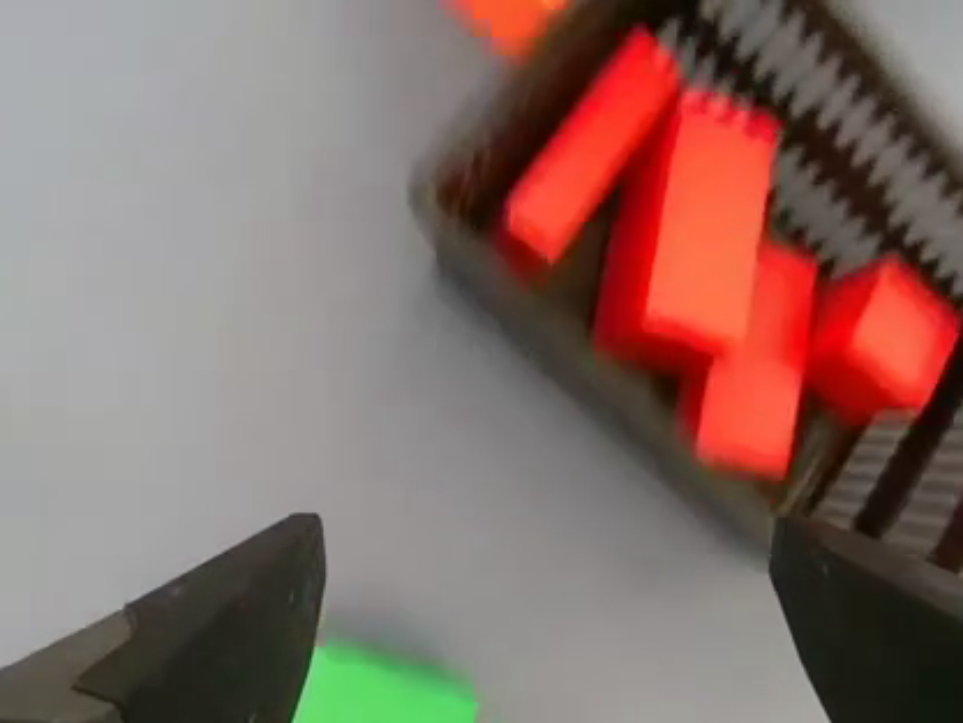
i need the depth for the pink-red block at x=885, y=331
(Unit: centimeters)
20.4 cm

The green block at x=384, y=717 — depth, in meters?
0.168 m

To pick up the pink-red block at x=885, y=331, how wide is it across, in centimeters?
4.0 cm

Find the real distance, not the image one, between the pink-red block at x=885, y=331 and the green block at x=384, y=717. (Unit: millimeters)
165 mm

